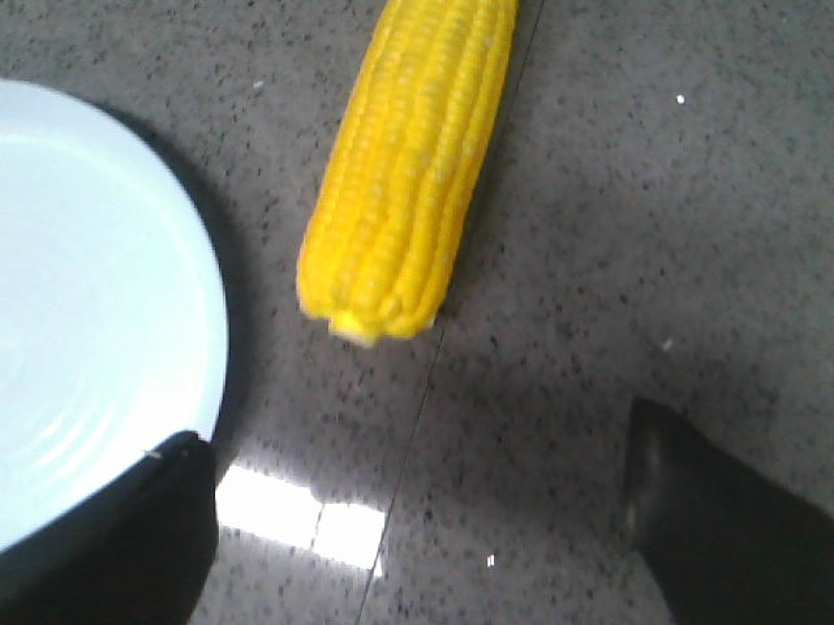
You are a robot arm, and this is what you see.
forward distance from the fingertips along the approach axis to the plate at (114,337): 0.111m
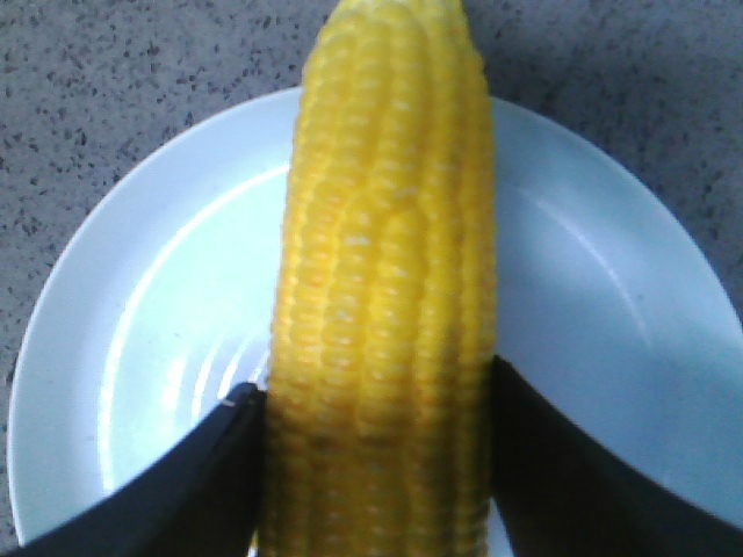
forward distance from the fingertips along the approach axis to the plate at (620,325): 0.033m
